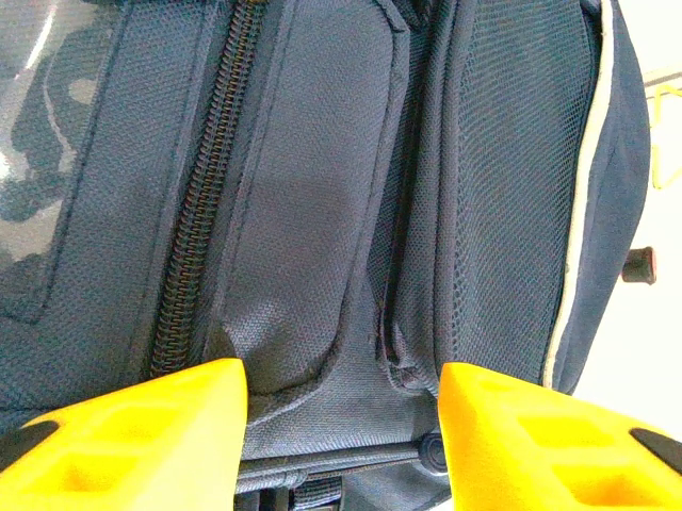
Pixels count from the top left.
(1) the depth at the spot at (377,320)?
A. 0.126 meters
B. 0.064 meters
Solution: A. 0.126 meters
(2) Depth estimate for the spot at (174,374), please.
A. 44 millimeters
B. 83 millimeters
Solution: B. 83 millimeters
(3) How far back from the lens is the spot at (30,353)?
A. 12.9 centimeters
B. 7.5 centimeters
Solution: B. 7.5 centimeters
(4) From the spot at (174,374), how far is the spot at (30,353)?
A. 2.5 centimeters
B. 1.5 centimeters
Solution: A. 2.5 centimeters
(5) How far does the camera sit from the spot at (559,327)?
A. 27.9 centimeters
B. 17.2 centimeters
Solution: B. 17.2 centimeters
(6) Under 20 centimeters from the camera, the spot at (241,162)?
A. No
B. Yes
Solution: B. Yes
